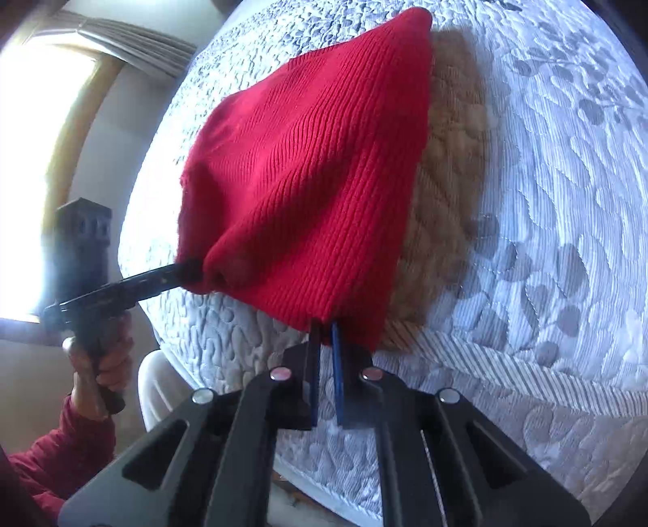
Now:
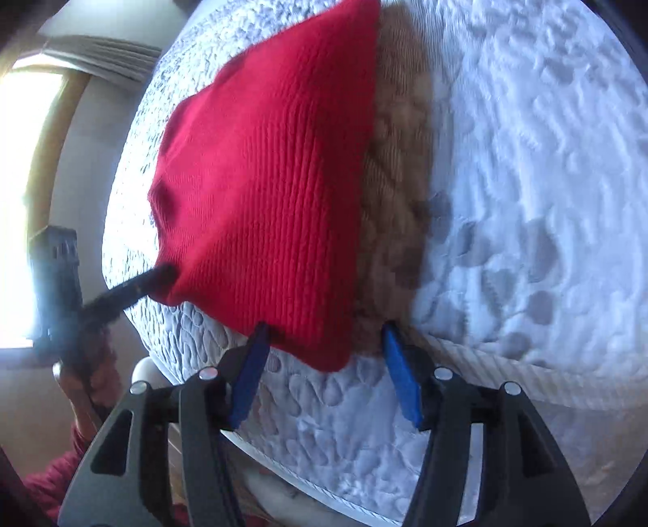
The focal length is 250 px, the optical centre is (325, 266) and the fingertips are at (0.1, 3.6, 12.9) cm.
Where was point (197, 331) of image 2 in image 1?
[225, 328]
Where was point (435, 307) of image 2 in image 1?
[480, 316]
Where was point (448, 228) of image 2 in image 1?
[496, 246]
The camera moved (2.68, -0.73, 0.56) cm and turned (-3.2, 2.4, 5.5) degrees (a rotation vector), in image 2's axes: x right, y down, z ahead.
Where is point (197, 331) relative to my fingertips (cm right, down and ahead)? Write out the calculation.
Same point in image 1: (225, 328)
Lens distortion: too large to triangulate
Depth by eye ~ 22.2 cm
Right of the camera ~ -12.9 cm
Down from the camera ~ 6.5 cm
Offset = (right, down, depth) - fingertips = (-12.9, 6.5, 22.2) - (0.1, 3.6, 12.9) = (-13.0, 2.9, 9.3) cm
Is that point where the fingertips would close? no
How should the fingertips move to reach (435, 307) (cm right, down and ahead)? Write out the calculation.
Same point in image 1: (480, 316)
Lens distortion: too large to triangulate
Depth by eye ~ 11.2 cm
Right of the camera ~ 5.4 cm
Down from the camera ~ 2.0 cm
Offset = (right, down, depth) - fingertips = (5.4, 2.0, 11.2) - (0.1, 3.6, 12.9) = (5.3, -1.6, -1.7) cm
Is that point where the fingertips would close? no
